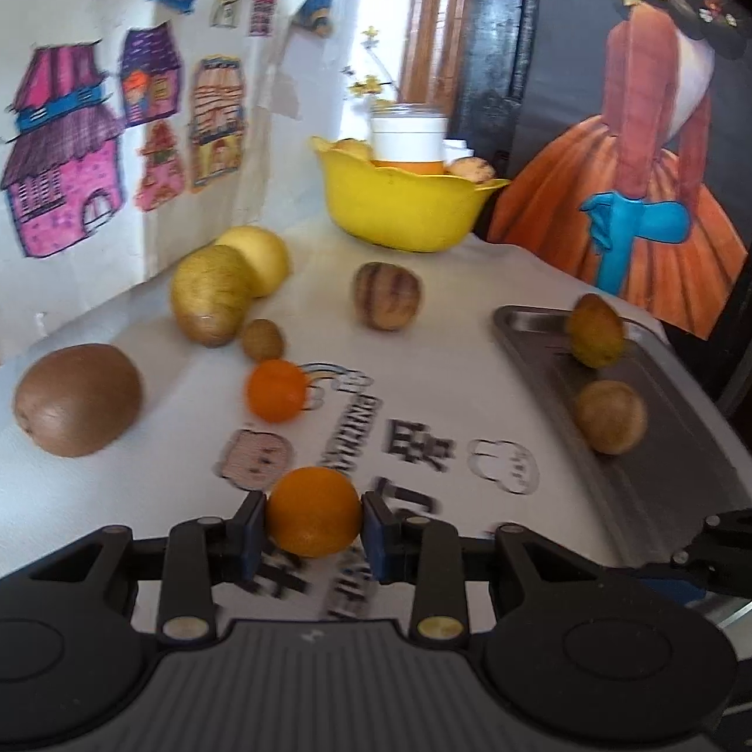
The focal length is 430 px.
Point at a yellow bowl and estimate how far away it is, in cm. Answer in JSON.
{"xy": [397, 209], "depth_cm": 38.4}
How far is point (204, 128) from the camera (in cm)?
25.4
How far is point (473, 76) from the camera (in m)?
0.56
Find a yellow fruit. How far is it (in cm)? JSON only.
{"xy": [259, 258], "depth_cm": 29.2}
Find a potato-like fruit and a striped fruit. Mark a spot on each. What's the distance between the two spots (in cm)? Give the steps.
Potato-like fruit: pixel (211, 296), depth ≈ 24.3 cm
Striped fruit: pixel (388, 296), depth ≈ 28.2 cm
Gap across the image ≈ 11.0 cm
Depth gap = 28.2 - 24.3 = 3.9 cm
Straight-line distance = sqrt(gap across the image^2 + depth gap^2) = sqrt(11.0^2 + 3.9^2) = 11.7 cm
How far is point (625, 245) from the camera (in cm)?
63.6
